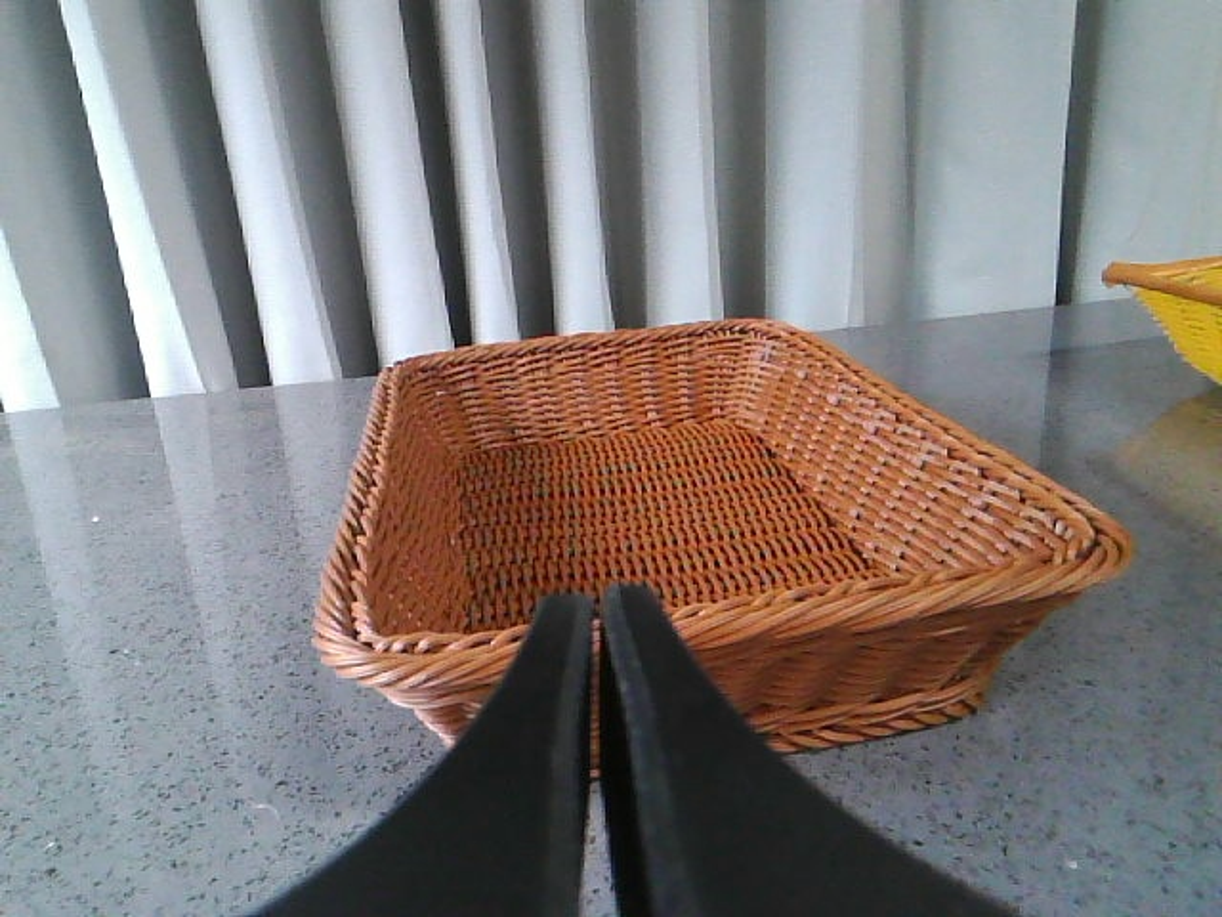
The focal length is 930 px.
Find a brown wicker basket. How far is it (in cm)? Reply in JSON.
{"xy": [726, 497], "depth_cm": 45.9}
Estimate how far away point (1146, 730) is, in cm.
29.7
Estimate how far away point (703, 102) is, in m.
0.714
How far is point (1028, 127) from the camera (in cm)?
75.2
